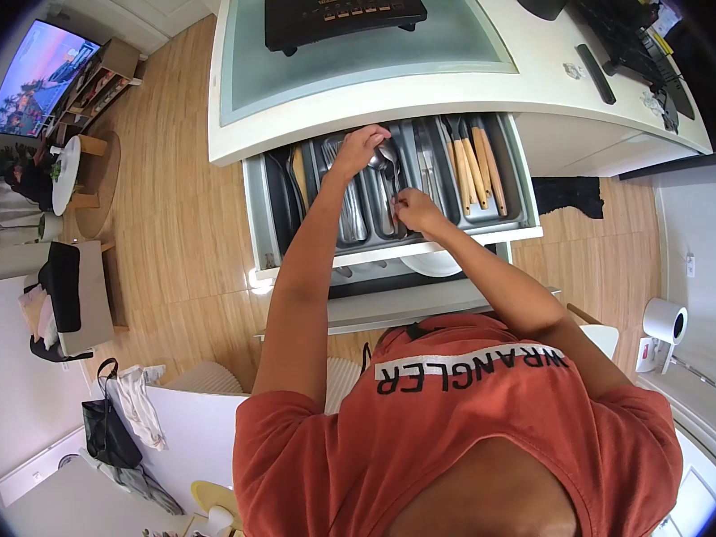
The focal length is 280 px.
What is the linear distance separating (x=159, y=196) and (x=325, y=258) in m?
1.690

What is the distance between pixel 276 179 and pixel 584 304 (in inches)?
60.25

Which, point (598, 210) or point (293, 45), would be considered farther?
point (598, 210)

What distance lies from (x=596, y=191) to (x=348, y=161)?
1492 mm

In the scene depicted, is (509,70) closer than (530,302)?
No

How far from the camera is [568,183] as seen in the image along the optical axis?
105.0cm

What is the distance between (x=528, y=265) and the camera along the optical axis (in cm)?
116.4

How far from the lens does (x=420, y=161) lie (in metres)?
0.526

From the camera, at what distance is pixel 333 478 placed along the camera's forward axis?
0.144m

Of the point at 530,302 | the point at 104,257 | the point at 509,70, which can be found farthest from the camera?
the point at 104,257

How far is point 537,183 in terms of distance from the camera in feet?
3.548

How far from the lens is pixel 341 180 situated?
0.419 meters

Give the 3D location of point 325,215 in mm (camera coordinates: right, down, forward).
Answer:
(-48, -78, 393)

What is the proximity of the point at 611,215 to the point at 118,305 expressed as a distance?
11.241ft

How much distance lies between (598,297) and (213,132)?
1789mm

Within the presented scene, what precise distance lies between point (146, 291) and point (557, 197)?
2560mm

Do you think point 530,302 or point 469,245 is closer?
point 530,302

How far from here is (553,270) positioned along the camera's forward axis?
1131 mm

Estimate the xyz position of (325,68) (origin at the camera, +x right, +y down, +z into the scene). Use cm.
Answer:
(-5.8, -36.7, 40.3)

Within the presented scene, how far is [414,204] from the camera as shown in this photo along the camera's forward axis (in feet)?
1.311

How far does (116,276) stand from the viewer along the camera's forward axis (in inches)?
60.27

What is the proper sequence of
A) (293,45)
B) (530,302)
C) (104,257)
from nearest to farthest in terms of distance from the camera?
(530,302), (293,45), (104,257)

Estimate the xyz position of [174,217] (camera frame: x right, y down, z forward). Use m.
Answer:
(-1.119, -0.329, 1.399)
